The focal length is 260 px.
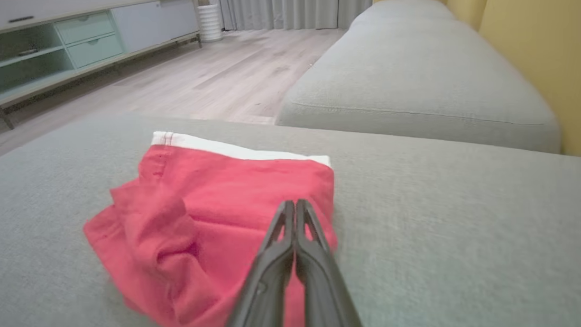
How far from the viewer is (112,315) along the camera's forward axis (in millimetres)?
164

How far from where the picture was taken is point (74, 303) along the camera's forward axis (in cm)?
17.4

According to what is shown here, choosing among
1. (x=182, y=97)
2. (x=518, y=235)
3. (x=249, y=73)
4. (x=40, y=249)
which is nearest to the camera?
(x=518, y=235)

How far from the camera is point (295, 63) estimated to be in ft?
7.17

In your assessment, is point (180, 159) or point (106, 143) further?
point (106, 143)

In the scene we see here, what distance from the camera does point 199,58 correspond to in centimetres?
261.3

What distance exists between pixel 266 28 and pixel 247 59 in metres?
1.73

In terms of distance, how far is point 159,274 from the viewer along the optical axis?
0.413ft

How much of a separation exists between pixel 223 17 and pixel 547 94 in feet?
13.89

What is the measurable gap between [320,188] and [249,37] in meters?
3.64

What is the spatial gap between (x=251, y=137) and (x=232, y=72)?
190.8 centimetres

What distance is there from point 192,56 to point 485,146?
285.0cm

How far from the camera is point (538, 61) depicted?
61.9cm

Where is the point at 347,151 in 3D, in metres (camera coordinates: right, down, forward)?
(0.068, -0.014, 0.312)

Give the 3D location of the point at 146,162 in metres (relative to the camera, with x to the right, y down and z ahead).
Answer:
(-0.115, 0.000, 0.208)

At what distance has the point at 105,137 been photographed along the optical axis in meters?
0.41

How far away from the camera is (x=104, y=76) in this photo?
2.31 meters

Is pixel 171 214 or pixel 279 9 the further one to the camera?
pixel 279 9

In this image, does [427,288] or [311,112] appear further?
[311,112]

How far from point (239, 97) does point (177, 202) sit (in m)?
1.55

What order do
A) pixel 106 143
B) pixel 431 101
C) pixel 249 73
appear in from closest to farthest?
1. pixel 106 143
2. pixel 431 101
3. pixel 249 73

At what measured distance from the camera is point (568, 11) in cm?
53.8

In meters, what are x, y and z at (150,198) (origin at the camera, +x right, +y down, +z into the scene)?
(-0.086, 0.022, 0.159)
